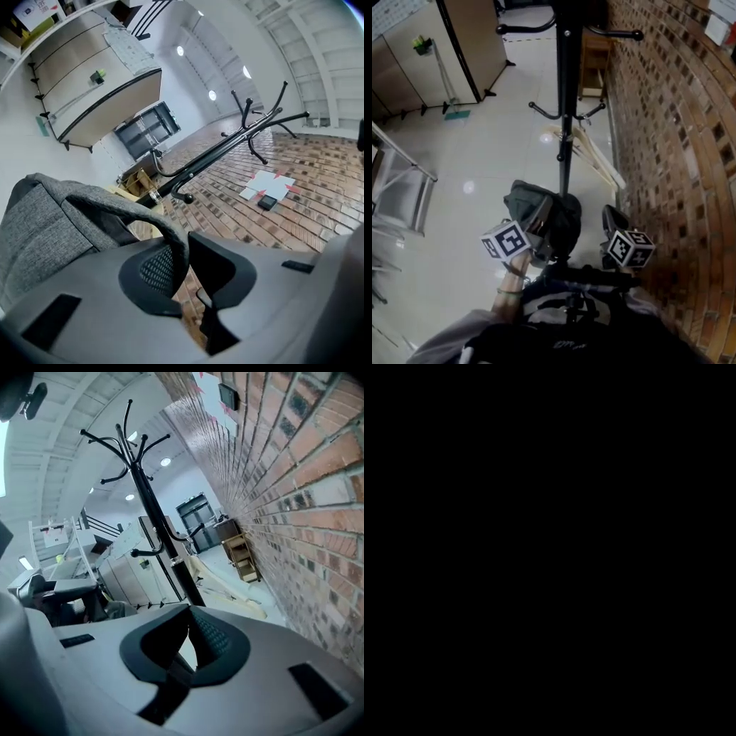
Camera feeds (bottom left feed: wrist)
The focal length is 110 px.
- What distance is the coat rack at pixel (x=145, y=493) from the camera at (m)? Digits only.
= 0.330
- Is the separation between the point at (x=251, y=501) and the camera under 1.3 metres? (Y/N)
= Y.
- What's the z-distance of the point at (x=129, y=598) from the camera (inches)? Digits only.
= 110.0
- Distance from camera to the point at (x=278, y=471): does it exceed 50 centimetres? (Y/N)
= N.
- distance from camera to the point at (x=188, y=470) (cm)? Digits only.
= 490.7
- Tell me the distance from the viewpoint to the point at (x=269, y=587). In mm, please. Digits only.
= 1065
